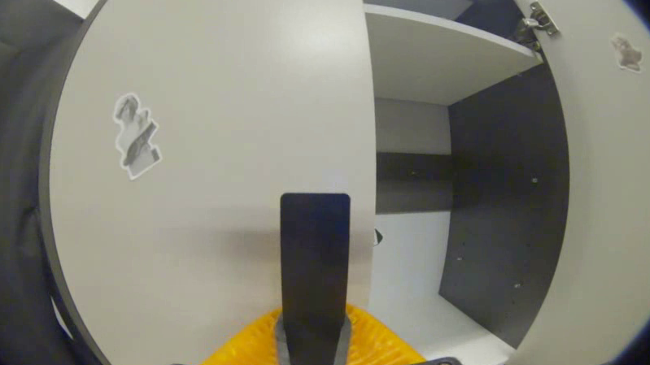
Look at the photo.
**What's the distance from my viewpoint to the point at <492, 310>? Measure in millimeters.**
approx. 303 millimeters

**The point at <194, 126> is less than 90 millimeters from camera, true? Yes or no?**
no

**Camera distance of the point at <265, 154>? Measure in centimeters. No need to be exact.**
approx. 15 centimeters

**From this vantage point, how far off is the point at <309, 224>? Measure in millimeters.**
approx. 112 millimeters

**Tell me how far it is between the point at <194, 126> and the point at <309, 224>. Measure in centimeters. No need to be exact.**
approx. 10 centimeters

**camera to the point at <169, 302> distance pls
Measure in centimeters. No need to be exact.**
approx. 14 centimeters

